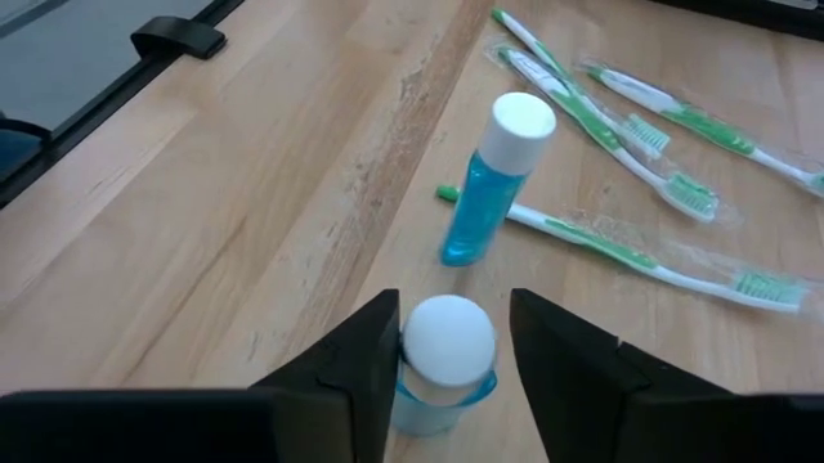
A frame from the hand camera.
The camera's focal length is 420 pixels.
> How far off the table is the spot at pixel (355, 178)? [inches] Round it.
around 0 inches
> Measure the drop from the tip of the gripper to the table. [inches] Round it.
around 3 inches
